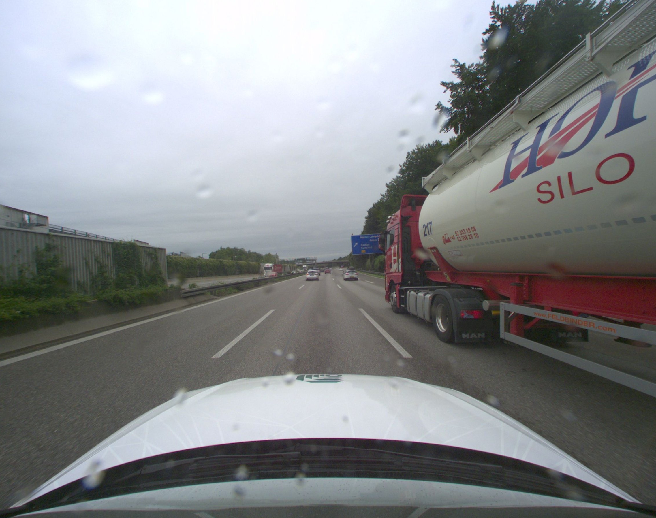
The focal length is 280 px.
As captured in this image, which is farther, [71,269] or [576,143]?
[71,269]

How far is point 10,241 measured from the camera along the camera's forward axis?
6235 mm

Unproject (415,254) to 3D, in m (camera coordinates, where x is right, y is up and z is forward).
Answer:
(2.51, 0.13, 8.26)

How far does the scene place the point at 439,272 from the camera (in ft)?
23.0

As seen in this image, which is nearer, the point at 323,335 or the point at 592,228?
the point at 592,228

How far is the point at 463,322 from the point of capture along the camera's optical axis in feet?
17.5

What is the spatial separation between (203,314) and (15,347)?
4956 millimetres

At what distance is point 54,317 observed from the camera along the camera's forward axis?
6160 mm

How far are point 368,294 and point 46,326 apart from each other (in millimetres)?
13984

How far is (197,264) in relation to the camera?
5754 centimetres

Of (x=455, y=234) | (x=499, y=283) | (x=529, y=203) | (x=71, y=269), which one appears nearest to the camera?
(x=529, y=203)

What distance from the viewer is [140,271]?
35.1 feet

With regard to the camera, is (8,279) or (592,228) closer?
(592,228)

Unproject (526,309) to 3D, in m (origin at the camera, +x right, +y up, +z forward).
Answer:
(2.61, -0.66, 3.79)

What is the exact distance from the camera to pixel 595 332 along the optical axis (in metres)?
4.60

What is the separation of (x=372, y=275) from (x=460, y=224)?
5309 cm

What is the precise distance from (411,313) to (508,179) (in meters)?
5.14

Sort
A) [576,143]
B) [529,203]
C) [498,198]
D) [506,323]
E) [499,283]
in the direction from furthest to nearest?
[499,283], [506,323], [498,198], [529,203], [576,143]

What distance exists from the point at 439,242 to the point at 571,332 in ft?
9.90

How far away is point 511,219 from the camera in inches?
153

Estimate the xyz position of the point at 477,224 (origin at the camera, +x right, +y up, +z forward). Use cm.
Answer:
(240, 54, 466)

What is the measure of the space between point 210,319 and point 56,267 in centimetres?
425

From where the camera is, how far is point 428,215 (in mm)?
8387
